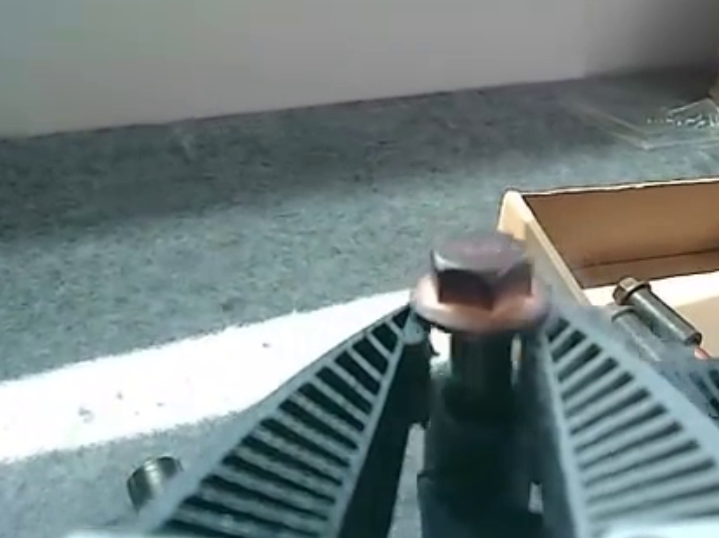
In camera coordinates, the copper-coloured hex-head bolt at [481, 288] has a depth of 4.3in.
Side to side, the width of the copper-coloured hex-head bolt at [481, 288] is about 0.7in.
